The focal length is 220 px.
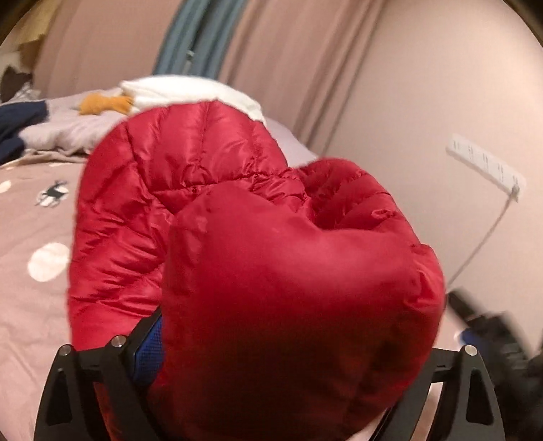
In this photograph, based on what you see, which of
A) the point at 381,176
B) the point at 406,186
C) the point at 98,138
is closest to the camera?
the point at 98,138

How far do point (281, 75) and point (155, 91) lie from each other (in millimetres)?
865

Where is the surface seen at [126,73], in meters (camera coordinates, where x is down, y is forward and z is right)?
(-0.859, 0.842, -0.811)

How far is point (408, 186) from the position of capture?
3.000 feet

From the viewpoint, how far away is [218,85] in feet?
2.162

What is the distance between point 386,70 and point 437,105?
478mm

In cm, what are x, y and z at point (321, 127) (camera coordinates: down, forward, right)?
(-64.0, 139.9, 34.3)

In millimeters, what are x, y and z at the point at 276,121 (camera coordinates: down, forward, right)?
(-625, 1294, 32)

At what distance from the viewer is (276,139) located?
90.5cm

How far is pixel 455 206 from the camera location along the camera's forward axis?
0.680 metres

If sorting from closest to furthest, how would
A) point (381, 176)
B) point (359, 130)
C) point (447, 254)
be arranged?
1. point (447, 254)
2. point (381, 176)
3. point (359, 130)

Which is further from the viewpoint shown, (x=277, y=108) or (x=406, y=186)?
(x=277, y=108)

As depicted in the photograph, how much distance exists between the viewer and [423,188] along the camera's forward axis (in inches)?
32.97

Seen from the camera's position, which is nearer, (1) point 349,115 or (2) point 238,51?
(2) point 238,51

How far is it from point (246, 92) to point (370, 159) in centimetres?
81.3

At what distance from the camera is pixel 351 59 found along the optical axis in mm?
1142

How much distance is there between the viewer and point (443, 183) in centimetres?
74.1

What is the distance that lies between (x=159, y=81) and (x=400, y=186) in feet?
3.649

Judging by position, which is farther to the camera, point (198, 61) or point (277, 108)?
point (277, 108)

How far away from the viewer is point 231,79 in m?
1.058

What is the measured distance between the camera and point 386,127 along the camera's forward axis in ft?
3.410

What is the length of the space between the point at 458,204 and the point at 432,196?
141mm

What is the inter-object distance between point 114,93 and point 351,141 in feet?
4.306
